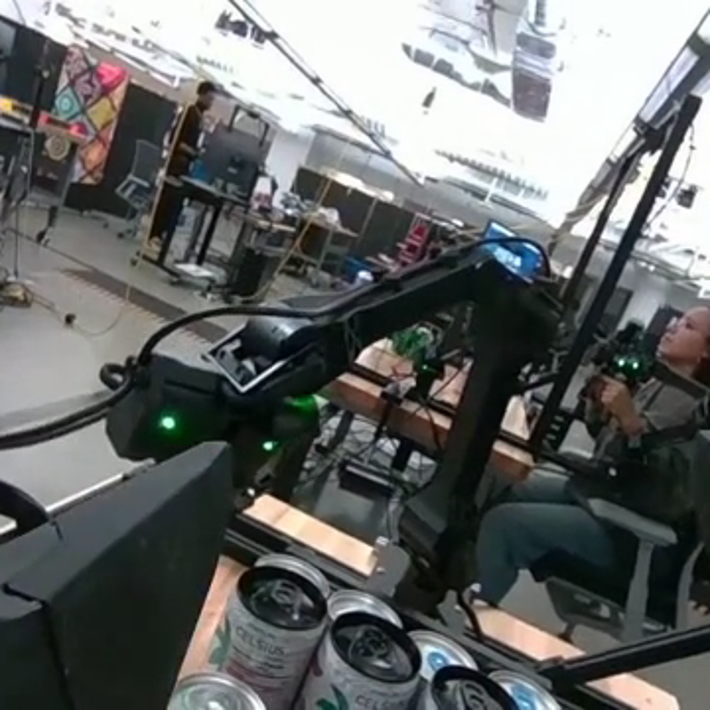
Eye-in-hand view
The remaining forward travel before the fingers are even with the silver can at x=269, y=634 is 17 cm.
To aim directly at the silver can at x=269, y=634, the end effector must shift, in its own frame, down.
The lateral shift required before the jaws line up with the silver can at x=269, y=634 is 7 cm to the left.
